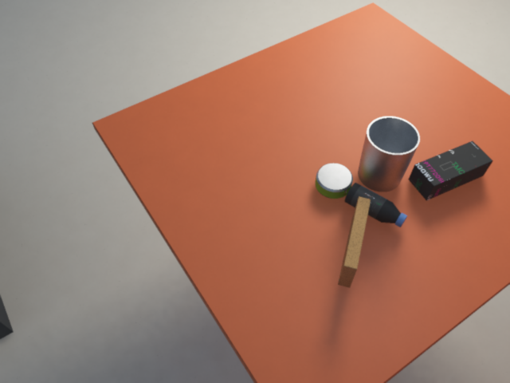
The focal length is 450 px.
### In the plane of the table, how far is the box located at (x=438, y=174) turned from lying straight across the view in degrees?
approx. 25 deg

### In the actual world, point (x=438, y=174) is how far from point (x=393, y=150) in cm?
approx. 12 cm

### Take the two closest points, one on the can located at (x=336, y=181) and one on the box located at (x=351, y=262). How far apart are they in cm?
approx. 6 cm

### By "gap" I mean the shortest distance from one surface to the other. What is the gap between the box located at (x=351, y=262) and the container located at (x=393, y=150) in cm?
approx. 9 cm

